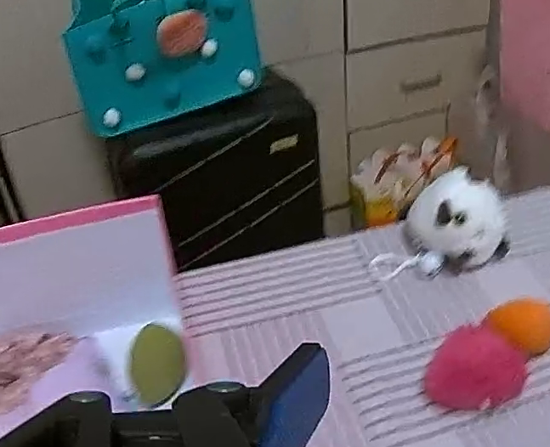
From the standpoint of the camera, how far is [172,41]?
0.915 meters

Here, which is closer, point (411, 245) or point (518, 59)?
point (411, 245)

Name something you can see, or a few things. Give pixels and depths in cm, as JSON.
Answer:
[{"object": "pinkish patterned cloth", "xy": [11, 368], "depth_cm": 40.7}, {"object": "white plush toy", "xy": [457, 222], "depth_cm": 46.1}, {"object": "orange ball", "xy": [524, 324], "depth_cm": 40.4}, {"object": "fuzzy pink ball", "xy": [474, 371], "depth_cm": 37.2}]

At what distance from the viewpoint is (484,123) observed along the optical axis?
129.9 cm

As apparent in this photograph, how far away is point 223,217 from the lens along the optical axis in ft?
3.550

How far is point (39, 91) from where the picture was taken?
1083 millimetres

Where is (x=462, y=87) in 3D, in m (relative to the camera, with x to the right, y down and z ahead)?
(0.420, -0.313, 1.379)

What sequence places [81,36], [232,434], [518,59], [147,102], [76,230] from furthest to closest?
[518,59] → [147,102] → [81,36] → [76,230] → [232,434]

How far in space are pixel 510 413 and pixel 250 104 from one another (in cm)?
75.7

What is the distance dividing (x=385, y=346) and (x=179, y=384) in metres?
0.148

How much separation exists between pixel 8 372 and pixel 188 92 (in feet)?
2.195

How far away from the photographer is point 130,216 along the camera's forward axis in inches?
16.65

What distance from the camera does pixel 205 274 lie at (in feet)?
1.719

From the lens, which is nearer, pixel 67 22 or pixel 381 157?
pixel 67 22

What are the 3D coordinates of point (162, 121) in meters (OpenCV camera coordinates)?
(-0.186, -0.160, 1.015)

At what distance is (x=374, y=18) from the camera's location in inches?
48.06

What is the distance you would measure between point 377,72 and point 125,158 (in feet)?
1.931

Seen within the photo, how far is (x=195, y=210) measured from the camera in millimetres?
1054
